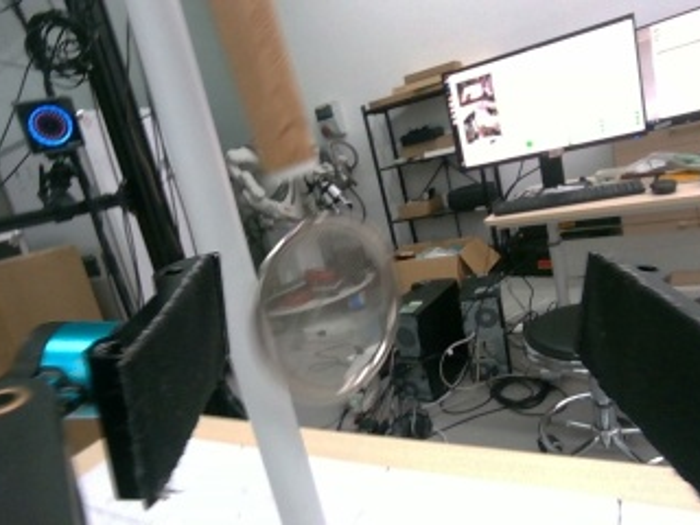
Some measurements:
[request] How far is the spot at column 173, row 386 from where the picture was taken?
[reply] 8 cm
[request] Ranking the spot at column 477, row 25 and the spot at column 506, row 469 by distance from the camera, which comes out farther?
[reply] The spot at column 477, row 25
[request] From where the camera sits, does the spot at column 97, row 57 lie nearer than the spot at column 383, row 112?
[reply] Yes
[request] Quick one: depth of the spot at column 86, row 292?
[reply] 190 cm
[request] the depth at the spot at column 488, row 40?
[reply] 267 cm
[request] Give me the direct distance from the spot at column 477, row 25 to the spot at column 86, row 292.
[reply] 243 cm
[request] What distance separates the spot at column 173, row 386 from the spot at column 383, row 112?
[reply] 320 cm
